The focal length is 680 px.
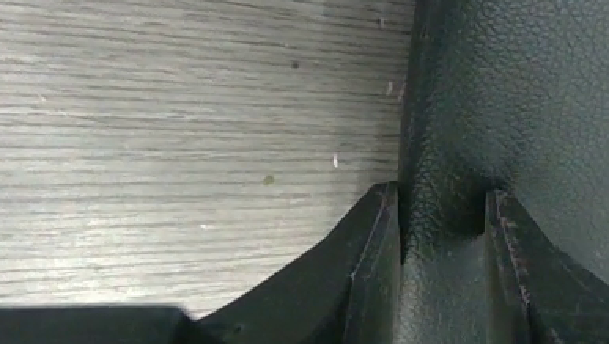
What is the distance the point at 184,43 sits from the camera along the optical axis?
0.441 ft

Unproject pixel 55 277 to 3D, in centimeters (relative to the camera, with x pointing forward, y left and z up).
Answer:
(16.2, 5.2, -2.2)

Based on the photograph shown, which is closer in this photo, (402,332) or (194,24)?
(194,24)

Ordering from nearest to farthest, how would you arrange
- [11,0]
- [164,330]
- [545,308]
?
[164,330], [545,308], [11,0]

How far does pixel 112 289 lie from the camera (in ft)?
0.553

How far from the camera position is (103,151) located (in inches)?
5.71

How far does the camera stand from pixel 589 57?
0.460 feet

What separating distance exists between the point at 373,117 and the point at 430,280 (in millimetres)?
41

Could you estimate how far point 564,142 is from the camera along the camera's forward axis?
151 mm

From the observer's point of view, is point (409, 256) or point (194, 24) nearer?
point (194, 24)

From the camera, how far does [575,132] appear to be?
5.95 inches

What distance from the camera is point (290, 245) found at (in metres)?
0.175

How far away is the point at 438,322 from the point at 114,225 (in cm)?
7.8

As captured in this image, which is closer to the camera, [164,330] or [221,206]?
[164,330]

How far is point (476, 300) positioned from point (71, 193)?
0.095 metres

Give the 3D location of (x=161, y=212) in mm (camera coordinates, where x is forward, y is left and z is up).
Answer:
(159, 30, -9)

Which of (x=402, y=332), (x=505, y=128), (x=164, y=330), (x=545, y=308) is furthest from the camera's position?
(x=402, y=332)

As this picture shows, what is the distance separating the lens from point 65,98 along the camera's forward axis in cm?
13.6

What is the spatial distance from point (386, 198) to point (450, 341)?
0.059 m

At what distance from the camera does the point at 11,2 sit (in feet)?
0.403

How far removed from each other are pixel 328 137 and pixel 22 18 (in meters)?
0.064

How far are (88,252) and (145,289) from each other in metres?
0.018

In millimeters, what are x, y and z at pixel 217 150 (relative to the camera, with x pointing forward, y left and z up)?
(152, 17, 5)
